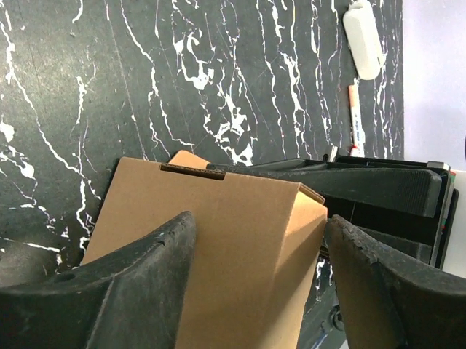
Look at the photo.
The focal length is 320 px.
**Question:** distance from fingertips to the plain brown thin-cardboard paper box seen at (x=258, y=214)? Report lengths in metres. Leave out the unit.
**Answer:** 0.017

